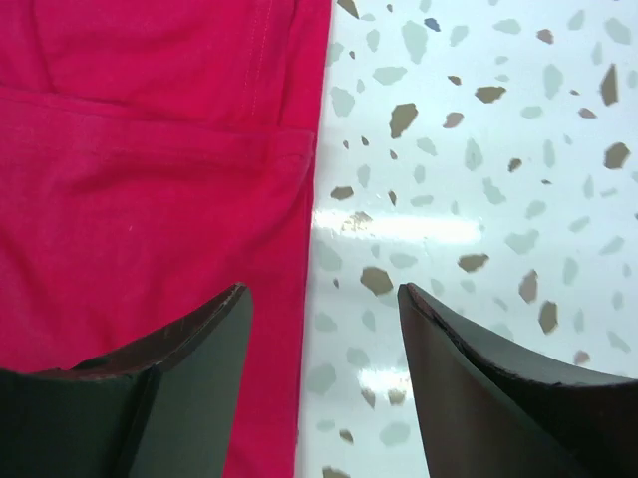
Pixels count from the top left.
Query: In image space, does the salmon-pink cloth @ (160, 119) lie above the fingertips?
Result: yes
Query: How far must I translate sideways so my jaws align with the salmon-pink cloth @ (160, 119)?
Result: 9.5cm to the left
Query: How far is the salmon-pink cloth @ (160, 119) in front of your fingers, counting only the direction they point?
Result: 12.0cm
